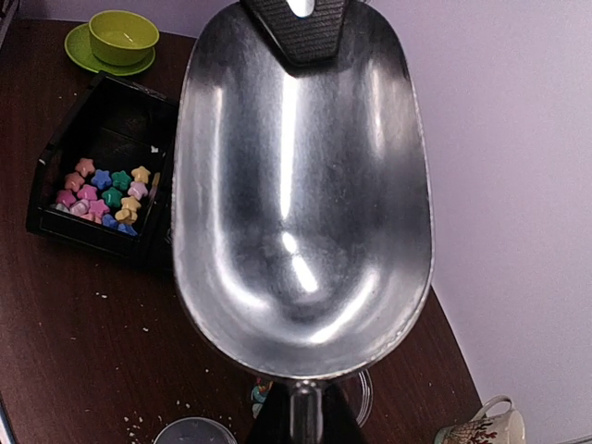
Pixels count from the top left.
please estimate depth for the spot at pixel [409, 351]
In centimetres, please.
47.5
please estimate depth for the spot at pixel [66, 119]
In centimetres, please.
22.0
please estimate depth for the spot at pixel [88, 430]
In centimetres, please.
18.0
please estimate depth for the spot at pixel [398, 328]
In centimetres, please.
7.2
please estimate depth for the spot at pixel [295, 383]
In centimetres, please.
6.6
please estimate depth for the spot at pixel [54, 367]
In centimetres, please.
18.9
